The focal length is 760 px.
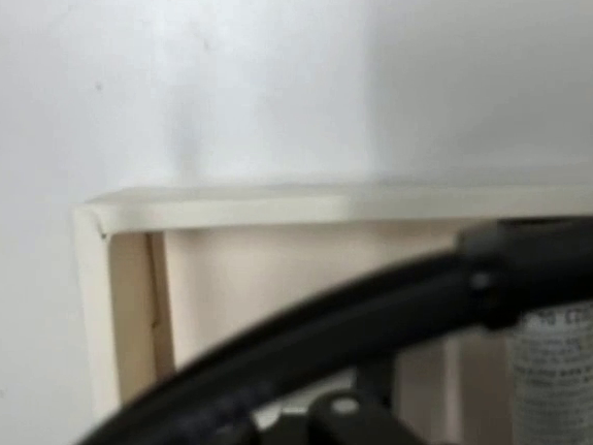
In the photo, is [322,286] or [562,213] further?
[322,286]

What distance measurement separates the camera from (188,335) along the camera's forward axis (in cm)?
19.3

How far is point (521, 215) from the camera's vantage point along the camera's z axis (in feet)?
0.526

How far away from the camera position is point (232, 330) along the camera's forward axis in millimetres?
192

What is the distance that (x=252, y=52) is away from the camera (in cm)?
18.3

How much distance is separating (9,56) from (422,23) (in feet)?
0.313

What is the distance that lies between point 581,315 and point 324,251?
63 millimetres

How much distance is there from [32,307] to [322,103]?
0.086 metres

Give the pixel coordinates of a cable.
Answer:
(483,276)

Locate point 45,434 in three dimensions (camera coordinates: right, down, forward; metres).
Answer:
(-0.061, 0.053, 0.201)

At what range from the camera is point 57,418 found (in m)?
0.200

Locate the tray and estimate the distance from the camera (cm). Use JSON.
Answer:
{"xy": [349, 207], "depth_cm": 16.6}

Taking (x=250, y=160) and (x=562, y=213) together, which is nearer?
(x=562, y=213)

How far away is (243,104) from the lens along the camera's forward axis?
18.6 cm

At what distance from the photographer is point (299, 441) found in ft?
0.389

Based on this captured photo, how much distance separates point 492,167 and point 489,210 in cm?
2.0

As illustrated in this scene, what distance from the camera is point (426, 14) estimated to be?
17.5 centimetres

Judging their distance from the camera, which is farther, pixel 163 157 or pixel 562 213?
pixel 163 157

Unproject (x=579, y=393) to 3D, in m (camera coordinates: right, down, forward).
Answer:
(0.064, 0.039, 0.163)

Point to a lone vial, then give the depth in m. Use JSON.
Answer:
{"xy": [561, 385], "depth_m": 0.163}
